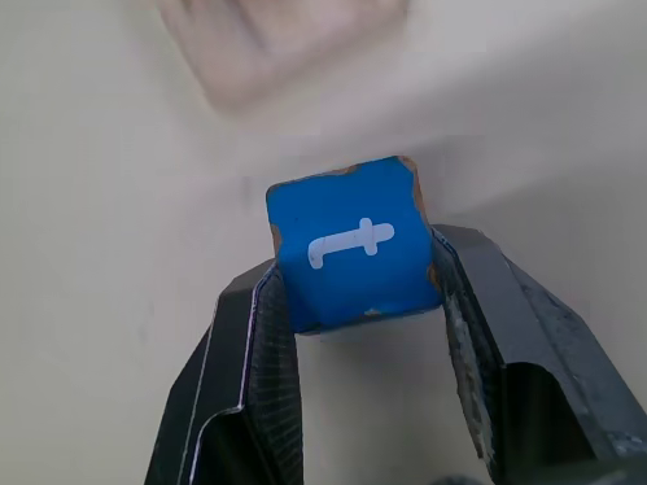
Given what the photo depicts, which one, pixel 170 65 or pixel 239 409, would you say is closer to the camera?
pixel 239 409

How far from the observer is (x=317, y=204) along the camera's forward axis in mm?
98

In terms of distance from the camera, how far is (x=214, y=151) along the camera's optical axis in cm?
13.0

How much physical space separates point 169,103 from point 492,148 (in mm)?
83

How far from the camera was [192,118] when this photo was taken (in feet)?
0.436

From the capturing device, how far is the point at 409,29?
132mm

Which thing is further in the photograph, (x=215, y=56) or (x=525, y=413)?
(x=215, y=56)

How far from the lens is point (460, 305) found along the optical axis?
74 millimetres

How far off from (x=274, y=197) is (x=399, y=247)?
26mm

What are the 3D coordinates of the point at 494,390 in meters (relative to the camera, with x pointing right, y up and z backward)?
(0.021, -0.019, -0.064)

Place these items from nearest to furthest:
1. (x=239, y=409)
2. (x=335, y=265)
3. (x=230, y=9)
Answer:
(x=239, y=409) → (x=335, y=265) → (x=230, y=9)

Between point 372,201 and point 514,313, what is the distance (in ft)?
0.123

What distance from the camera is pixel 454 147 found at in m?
0.123

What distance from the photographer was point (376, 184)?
0.098 meters

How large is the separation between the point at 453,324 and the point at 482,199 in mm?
48

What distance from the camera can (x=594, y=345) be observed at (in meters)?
0.063

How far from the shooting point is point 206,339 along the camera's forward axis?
0.237ft

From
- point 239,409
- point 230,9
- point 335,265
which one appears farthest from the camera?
point 230,9

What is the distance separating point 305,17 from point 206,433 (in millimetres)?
109

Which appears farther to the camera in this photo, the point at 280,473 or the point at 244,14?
the point at 244,14

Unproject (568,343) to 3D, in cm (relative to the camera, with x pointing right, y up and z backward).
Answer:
(3.0, -1.2, -6.4)

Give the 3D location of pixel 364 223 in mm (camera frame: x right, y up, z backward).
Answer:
(8, 4, -96)

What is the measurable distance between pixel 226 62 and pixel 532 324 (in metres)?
0.099
